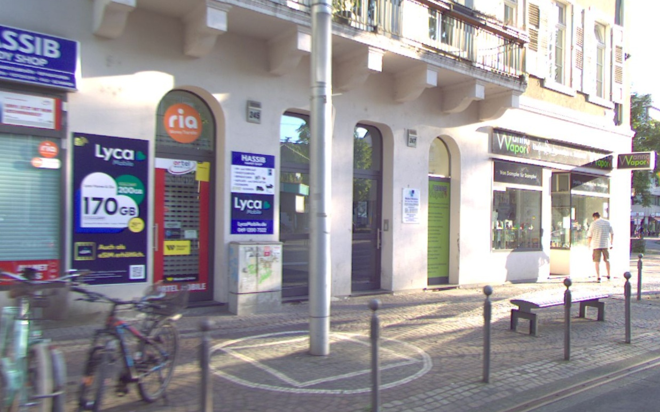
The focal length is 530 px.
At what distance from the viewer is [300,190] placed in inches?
422

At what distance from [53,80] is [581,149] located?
13.2 meters

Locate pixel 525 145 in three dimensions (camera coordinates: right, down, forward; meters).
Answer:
(4.97, -1.46, 13.20)

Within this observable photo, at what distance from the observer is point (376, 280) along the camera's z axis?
424 inches

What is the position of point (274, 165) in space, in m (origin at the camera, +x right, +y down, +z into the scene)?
(-0.93, -0.65, 9.09)

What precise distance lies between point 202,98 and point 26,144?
8.93ft

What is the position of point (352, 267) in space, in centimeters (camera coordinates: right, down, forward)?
(55, 139, 1233)

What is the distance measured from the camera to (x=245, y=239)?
840 cm

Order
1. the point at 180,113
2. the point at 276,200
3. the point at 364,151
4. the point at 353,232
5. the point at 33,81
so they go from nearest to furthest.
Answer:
the point at 33,81 → the point at 180,113 → the point at 276,200 → the point at 353,232 → the point at 364,151

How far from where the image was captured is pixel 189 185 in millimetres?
8955

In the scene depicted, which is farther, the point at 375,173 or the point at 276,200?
the point at 375,173

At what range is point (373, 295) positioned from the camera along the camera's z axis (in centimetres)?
1003

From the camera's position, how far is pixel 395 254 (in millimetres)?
10699

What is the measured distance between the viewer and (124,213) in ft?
25.2

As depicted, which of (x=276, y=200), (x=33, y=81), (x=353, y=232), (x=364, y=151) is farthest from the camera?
(x=364, y=151)

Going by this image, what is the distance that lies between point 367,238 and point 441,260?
1755mm

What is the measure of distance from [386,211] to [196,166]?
403 cm

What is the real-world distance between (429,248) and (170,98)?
20.2ft

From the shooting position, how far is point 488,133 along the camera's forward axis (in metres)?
12.5

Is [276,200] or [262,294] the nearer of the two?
[262,294]

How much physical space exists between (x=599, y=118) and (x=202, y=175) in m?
12.2

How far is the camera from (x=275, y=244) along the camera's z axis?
8708mm

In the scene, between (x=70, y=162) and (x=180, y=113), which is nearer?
(x=70, y=162)
